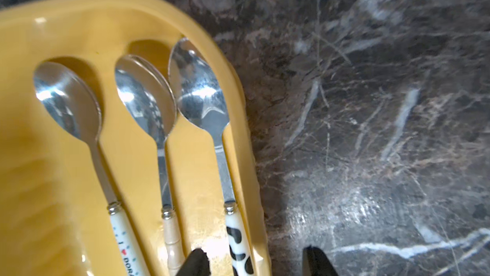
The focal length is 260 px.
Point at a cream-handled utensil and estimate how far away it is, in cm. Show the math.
Position in the image: (67, 98)
Edge pixels: (49, 62), (145, 263)
Span in the image = √((145 − 49)² + (263 − 62)²) = 223 px
Physical span ≈ 13.6 cm
Distance = focal length × physical span / span in the image = 260 × 13.6 / 223 = 15.9 cm
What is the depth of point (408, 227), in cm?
16.0
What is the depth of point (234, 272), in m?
0.168
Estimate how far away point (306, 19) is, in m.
0.149
